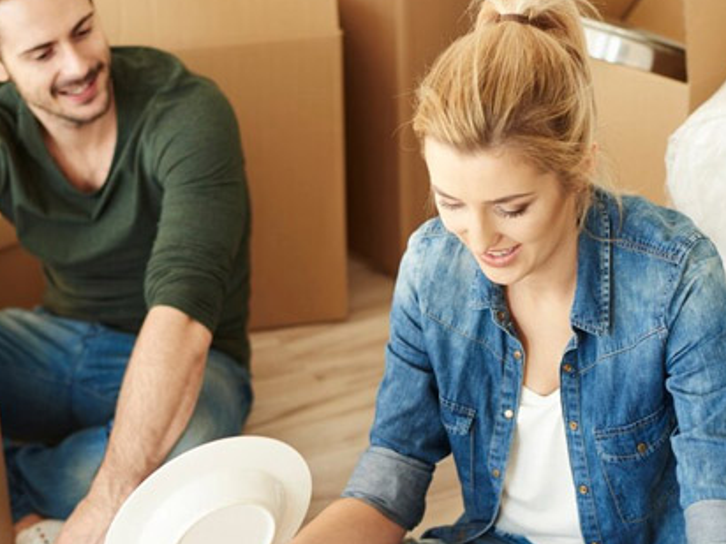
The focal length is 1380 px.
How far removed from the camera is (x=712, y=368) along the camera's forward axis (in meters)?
1.16

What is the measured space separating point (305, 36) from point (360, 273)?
52cm

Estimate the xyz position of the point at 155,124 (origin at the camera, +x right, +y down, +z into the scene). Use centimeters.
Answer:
(-27, -19, 176)

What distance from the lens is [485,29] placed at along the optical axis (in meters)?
1.10

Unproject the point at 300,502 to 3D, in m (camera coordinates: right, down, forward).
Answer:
(-0.05, 0.20, 1.19)

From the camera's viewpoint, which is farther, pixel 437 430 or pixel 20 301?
pixel 20 301

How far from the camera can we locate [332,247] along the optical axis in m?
2.29

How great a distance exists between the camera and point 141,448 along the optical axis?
1.59 m

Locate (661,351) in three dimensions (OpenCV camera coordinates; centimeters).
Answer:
(25, 7, 120)

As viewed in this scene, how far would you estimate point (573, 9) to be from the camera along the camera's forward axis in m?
1.15

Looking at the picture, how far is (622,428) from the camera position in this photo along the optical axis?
4.06 ft

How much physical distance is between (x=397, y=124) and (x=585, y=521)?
114 cm

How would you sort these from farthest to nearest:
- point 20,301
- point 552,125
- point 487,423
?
point 20,301
point 487,423
point 552,125

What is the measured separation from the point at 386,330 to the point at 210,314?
71 cm

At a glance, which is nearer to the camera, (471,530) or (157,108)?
(471,530)

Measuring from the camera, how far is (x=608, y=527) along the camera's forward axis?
1.27 metres

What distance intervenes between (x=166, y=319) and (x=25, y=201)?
0.31 meters

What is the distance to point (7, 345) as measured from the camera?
1872 mm

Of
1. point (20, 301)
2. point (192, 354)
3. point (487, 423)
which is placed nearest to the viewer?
point (487, 423)

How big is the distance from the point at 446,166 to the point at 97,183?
2.67ft

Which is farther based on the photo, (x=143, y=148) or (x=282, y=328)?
(x=282, y=328)

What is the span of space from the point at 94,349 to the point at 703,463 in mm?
973

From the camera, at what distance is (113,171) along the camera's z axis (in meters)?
1.77
